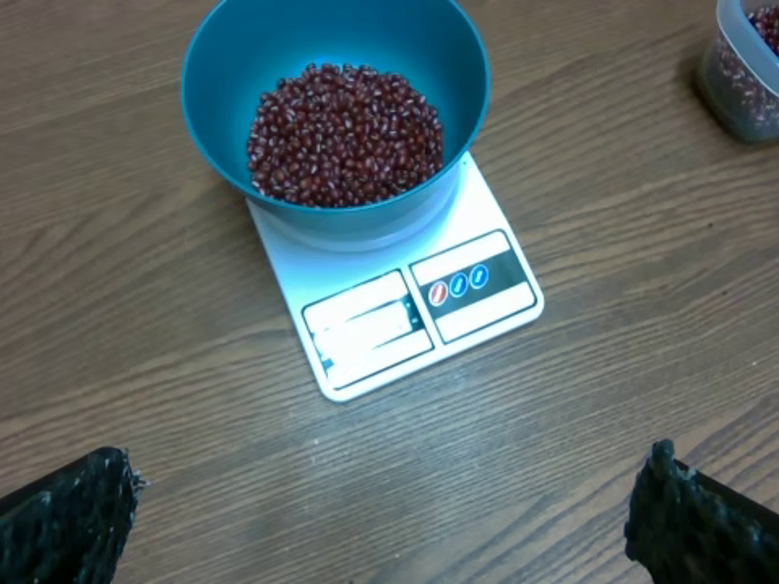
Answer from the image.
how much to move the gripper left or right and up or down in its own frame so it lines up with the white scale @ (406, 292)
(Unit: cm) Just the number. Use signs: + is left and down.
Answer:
-1.0, 7.3
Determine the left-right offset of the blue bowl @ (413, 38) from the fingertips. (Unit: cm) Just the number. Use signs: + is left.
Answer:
-1.4
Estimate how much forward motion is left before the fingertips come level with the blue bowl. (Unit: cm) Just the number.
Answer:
30.0
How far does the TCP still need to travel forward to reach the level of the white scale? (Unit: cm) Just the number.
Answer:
22.7
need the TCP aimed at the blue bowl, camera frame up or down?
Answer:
up
